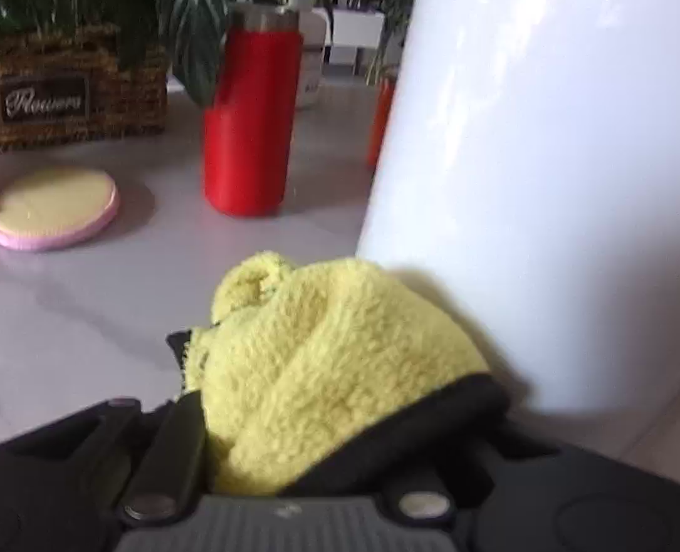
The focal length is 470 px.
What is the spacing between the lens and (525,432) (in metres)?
0.083

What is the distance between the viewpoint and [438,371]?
0.084 m

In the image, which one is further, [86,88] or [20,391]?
[86,88]

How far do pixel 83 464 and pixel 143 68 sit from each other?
0.440 m

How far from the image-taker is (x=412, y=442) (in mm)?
74

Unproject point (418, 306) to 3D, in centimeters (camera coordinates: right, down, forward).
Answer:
(1.6, 0.6, 9.4)

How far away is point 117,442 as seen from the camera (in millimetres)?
73

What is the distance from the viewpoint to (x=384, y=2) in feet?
7.010

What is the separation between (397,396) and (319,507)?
2.6cm

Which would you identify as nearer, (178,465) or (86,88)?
(178,465)

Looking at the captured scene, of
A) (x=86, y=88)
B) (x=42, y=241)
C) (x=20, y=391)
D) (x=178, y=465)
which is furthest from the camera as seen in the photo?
(x=86, y=88)

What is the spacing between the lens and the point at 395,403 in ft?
0.261

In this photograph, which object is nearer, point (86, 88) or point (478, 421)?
point (478, 421)

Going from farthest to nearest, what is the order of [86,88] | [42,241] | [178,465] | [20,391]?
[86,88]
[42,241]
[20,391]
[178,465]

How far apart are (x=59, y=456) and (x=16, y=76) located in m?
0.440

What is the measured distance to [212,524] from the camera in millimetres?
54

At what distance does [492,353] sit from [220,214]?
0.294 m

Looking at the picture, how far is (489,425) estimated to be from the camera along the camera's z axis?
0.277ft

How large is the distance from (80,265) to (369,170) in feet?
0.982

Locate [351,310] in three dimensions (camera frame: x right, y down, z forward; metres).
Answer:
(0.002, 0.006, 0.088)

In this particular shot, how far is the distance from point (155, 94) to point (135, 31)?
0.122 m

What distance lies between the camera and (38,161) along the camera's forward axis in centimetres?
38.4

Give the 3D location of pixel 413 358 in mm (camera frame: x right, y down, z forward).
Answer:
(14, 15, 84)
